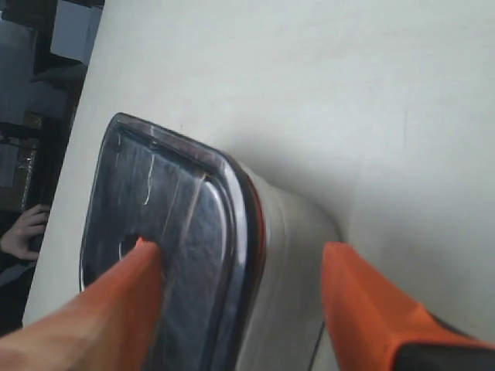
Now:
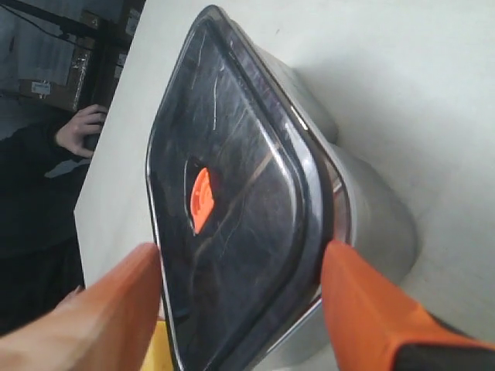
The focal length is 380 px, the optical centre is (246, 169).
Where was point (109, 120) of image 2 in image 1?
[52, 219]
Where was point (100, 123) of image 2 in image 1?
[44, 223]
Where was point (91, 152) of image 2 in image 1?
[38, 254]
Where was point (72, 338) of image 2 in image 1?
on the gripper
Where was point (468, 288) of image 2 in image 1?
hidden
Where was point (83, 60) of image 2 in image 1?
[28, 160]
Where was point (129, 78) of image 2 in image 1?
[68, 175]
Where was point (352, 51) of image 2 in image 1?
[236, 140]
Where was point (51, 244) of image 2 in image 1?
out of view
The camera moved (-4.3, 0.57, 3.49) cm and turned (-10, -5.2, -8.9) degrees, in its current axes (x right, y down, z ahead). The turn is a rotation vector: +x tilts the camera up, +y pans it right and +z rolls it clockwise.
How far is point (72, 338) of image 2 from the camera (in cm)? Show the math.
In image 1: it moves with the camera, so can't triangulate
Estimated depth ≈ 6.6 cm
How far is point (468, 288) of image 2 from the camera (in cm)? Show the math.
In image 1: hidden, so can't triangulate
Estimated depth ≈ 16.3 cm
